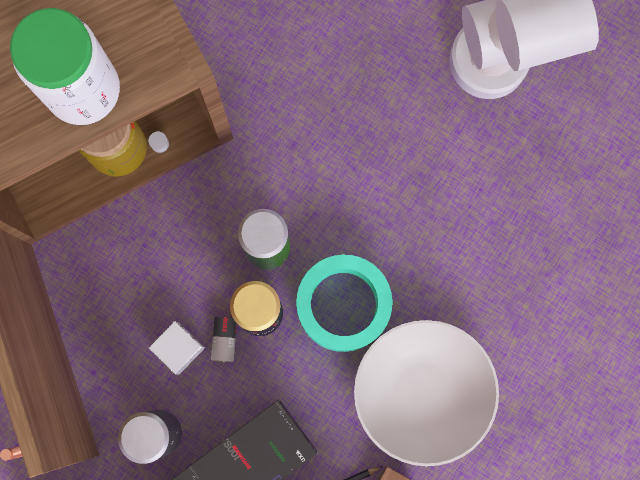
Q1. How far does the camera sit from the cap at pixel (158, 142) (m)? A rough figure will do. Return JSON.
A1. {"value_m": 1.4}

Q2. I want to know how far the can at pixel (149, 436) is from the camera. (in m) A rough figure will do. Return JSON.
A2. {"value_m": 1.2}

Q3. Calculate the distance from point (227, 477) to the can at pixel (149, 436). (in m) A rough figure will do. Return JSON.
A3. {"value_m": 0.1}

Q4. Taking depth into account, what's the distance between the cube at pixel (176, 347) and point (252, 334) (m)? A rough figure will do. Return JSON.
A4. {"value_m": 0.1}

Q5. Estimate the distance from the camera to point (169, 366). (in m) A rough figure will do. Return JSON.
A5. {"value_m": 1.3}

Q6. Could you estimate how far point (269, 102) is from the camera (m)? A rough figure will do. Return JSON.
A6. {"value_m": 1.4}

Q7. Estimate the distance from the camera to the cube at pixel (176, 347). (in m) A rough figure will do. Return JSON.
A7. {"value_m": 1.4}

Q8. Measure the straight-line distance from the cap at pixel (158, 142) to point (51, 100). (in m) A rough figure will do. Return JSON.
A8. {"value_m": 0.4}

